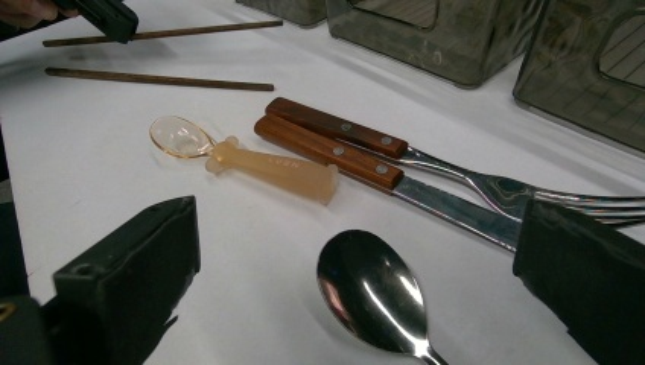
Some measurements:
> Find the depth of pixel (510, 257). (in cm) Reply in plain English.
The range from the camera to pixel (510, 257) is 13.7 centimeters.
> How far into the scene is pixel (305, 260), counting from the camera (cm)? Reply in plain English.
Seen from the camera, pixel (305, 260) lies at a depth of 15.0 centimeters.
> Tell me the distance from the viewpoint to pixel (349, 134). (in cm) Reply in plain English.
In this image, the depth of pixel (349, 134) is roughly 18.8 centimeters.
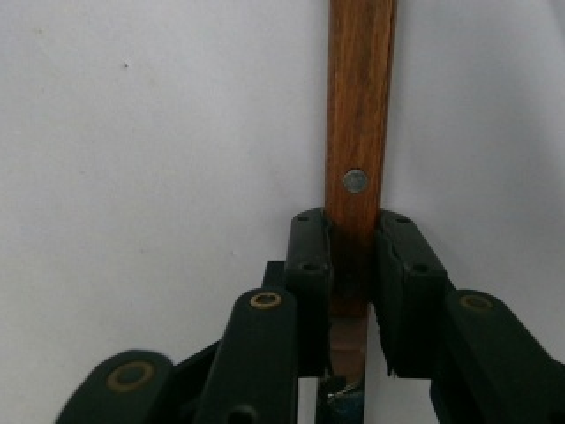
> Find the depth of pixel (0, 108). (in cm) Reply in plain English.
The range from the camera to pixel (0, 108) is 10.3 centimeters.
> How far into the scene is pixel (511, 186), counting from the camera (cm)? Reply in plain English.
Seen from the camera, pixel (511, 186) lies at a depth of 10.0 centimeters.
> Tell me the distance from the viewpoint to pixel (369, 193). (in cm) Reply in plain English.
In this image, the depth of pixel (369, 193) is roughly 7.9 centimeters.
